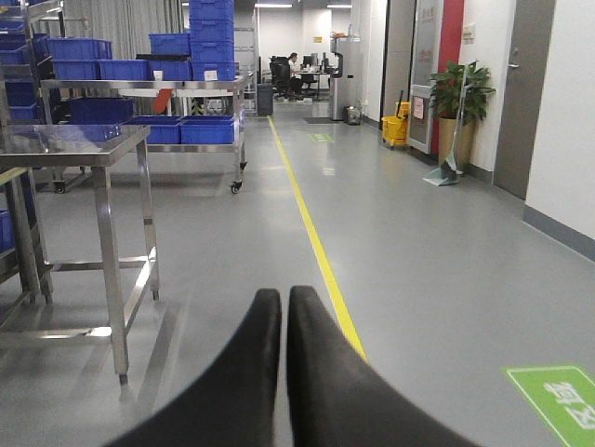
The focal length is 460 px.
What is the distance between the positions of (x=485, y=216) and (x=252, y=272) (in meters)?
1.771

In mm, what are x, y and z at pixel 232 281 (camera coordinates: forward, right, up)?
(2220, -270, -375)

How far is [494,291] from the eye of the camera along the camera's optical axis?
2.175 m

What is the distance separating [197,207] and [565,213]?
2349 millimetres

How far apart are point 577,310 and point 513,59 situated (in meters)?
2.347

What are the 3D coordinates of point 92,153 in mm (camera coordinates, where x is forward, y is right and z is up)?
(1301, -551, 141)

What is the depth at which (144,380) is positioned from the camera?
1.545m

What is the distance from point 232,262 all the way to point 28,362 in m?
1.045

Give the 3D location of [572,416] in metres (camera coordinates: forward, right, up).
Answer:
(1.406, 0.855, -0.644)

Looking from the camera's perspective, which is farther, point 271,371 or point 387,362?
point 387,362

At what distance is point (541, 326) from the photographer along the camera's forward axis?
1.887 meters

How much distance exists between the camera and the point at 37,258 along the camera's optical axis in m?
1.981

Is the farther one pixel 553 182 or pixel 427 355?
pixel 553 182

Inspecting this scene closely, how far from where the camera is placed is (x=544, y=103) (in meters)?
2.875

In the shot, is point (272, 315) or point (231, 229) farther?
point (231, 229)

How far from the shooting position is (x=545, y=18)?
3.274m

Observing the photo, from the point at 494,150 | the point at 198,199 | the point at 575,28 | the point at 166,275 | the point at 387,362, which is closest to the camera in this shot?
the point at 387,362

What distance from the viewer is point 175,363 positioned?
1.630m

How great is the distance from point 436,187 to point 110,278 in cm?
305.9

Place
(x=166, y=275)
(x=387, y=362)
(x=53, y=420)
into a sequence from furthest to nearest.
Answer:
(x=166, y=275) > (x=387, y=362) > (x=53, y=420)

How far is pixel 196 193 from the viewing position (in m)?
3.680

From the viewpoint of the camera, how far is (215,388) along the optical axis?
7.3cm

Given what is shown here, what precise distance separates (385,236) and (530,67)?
1.810 m
